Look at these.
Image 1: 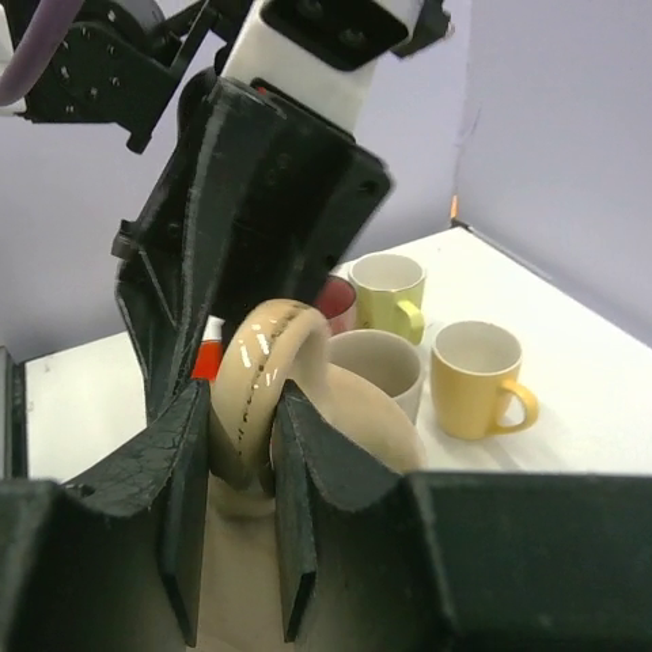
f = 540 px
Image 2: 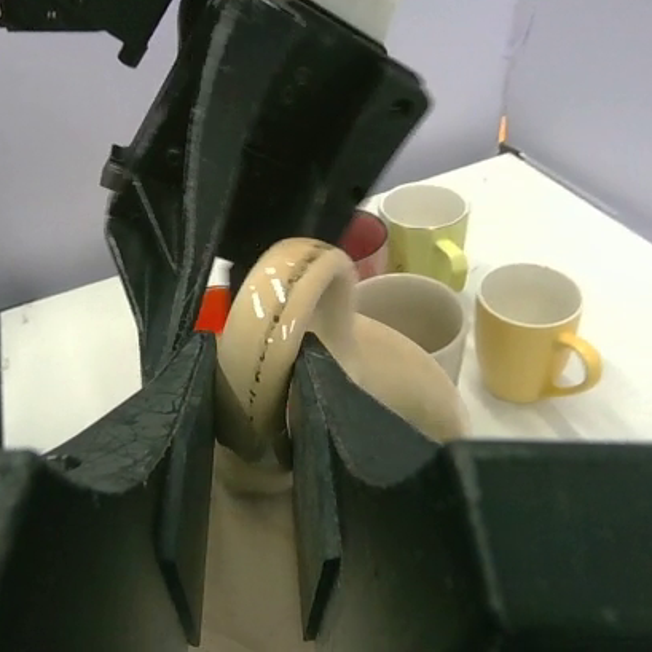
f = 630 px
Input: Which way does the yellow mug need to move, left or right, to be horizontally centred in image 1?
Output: Left.
